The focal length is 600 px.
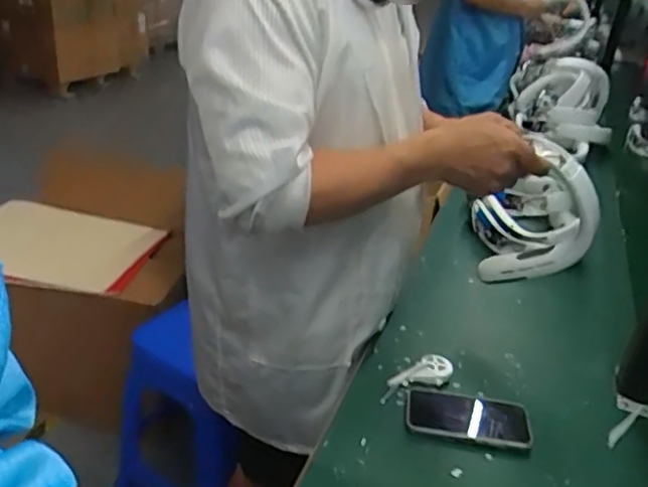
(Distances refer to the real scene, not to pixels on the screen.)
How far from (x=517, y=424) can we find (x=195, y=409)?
749mm

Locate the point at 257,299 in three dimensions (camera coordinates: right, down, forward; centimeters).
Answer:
(-9.3, 7.7, 83.4)

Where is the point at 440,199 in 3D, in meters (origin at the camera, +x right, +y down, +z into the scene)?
(0.259, -0.098, 1.345)

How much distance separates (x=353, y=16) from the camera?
2.354 ft

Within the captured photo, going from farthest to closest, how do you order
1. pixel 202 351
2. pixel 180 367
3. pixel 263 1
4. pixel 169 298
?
pixel 169 298, pixel 180 367, pixel 202 351, pixel 263 1

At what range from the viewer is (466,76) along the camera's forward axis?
2.02m

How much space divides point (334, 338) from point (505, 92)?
5.039 ft

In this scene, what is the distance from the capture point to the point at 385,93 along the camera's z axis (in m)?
0.77

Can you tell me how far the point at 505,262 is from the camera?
85.1 centimetres

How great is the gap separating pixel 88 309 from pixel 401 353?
838mm

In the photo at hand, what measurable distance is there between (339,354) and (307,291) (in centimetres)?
10.8

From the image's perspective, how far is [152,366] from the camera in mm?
1319

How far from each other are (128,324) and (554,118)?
1.25 m

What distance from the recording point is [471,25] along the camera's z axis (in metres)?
1.86

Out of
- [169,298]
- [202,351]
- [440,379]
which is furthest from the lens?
[169,298]

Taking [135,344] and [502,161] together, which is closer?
[502,161]

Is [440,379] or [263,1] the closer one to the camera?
[263,1]

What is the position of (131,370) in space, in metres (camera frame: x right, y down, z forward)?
(-0.425, 0.281, 1.330)

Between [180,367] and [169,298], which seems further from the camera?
[169,298]

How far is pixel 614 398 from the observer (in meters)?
0.83

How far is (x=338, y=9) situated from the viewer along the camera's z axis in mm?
698

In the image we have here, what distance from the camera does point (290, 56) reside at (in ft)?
2.21

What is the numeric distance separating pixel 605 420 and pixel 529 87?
1.61m
